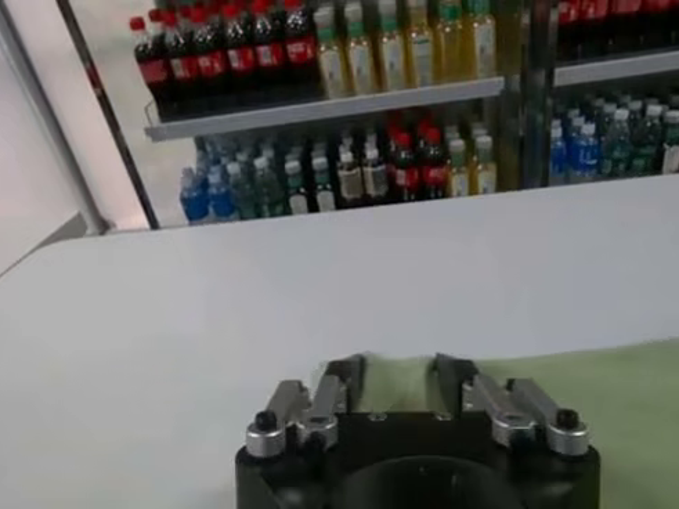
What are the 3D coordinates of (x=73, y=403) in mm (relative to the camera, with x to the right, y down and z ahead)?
(-139, 78, 247)

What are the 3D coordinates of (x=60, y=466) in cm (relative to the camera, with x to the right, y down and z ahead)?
(-12.7, 9.7, 21.6)

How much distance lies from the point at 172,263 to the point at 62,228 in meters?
0.169

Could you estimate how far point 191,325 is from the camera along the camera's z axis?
0.282 meters

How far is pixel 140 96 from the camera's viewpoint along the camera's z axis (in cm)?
117.2

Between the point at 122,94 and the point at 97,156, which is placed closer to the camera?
the point at 122,94

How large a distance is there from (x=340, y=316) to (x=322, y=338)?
19mm

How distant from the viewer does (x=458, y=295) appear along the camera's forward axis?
0.259 metres

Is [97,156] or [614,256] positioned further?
[97,156]

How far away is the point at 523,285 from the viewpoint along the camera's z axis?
10.03 inches

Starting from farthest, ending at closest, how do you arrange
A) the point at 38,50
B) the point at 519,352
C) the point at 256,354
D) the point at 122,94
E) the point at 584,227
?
the point at 38,50
the point at 122,94
the point at 584,227
the point at 256,354
the point at 519,352

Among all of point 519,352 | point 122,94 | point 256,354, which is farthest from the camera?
point 122,94

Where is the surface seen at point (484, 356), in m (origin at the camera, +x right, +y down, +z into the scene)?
(0.072, 0.050, 0.218)

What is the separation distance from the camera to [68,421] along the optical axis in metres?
0.238

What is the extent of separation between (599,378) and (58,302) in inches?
13.62

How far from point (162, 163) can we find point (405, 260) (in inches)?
43.83

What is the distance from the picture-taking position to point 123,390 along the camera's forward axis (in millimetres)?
248

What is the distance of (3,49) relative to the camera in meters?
1.717

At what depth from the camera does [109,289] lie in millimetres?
332

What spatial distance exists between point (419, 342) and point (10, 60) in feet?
6.778

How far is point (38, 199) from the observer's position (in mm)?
1900

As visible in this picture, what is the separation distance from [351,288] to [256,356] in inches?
2.78

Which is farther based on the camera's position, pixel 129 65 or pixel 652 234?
pixel 129 65
